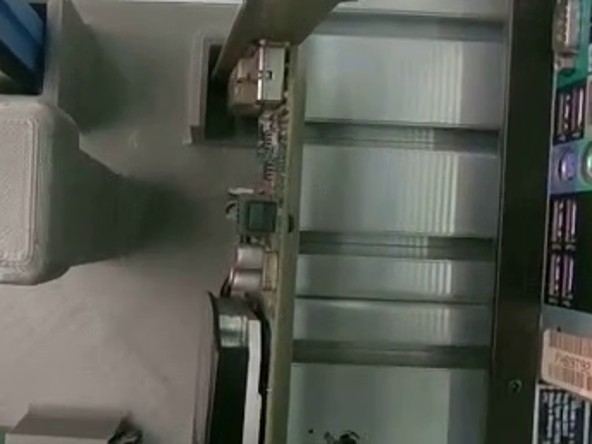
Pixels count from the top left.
> which one is more distant the graphics card at column 253, row 357 or the spot at pixel column 346, row 198
spot at pixel column 346, row 198
> which one is more distant the spot at pixel column 549, row 324 or the spot at pixel column 73, row 193
spot at pixel column 549, row 324
> which one is more distant the spot at pixel column 257, row 283 or the spot at pixel column 67, row 305
spot at pixel column 67, row 305
